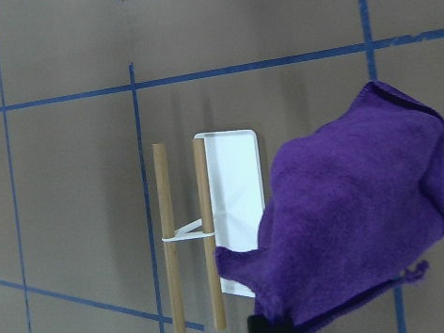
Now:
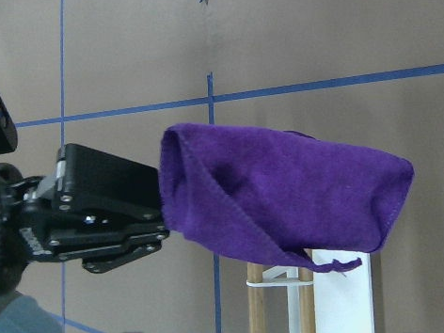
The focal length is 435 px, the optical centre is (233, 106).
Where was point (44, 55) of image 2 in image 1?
out of view
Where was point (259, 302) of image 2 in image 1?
[172, 253]
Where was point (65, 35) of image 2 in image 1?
out of view
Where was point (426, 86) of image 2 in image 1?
[298, 70]
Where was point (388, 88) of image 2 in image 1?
[270, 73]
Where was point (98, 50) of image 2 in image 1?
[29, 43]
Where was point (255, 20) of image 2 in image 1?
[164, 15]
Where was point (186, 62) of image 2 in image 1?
[110, 54]
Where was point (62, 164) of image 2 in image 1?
moved
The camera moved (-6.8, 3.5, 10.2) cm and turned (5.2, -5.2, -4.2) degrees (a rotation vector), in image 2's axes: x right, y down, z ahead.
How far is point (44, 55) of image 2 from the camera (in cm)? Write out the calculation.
In image 1: out of view, so can't triangulate
Depth by eye ≈ 96.5 cm
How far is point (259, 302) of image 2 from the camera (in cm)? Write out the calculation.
In image 1: (172, 253)
Lens distortion: small
Without the rotation = (172, 253) rotated by (-5.2, 5.2, 4.2) degrees = (198, 293)
Parallax in x = 198 − 259 = -61 px
Pixels from centre = 198 − 233 = -35 px
Depth = (focal length × move right − pixels from centre × move ahead) ÷ parallax = (435 × (-6.8) − (-35) × 10.2) ÷ (-61) = (-2958 − (-357)) ÷ (-61) = -2601 ÷ (-61) = 42.6 cm
